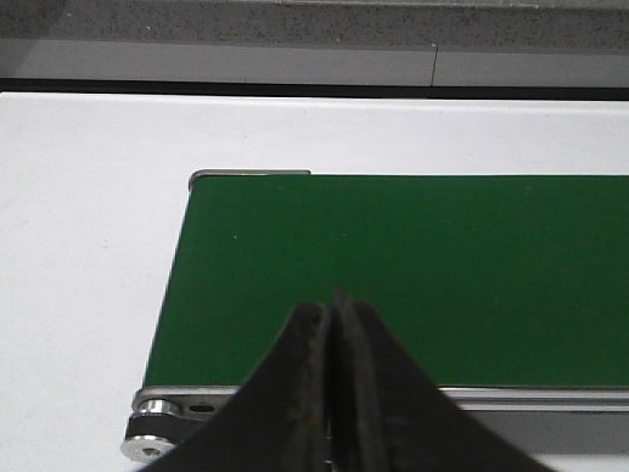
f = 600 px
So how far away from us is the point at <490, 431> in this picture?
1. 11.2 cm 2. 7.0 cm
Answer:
2. 7.0 cm
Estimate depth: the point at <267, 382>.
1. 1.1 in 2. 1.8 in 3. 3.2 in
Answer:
3. 3.2 in
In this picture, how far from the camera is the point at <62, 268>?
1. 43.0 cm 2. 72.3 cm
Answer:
1. 43.0 cm
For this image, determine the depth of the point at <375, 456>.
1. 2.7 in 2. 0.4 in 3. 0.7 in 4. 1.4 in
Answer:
1. 2.7 in
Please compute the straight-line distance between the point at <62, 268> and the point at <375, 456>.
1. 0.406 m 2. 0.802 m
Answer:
1. 0.406 m
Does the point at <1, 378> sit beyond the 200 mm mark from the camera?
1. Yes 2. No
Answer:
1. Yes
